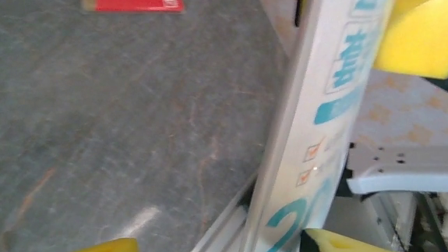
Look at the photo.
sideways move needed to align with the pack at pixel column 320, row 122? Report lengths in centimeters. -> right by 2.3
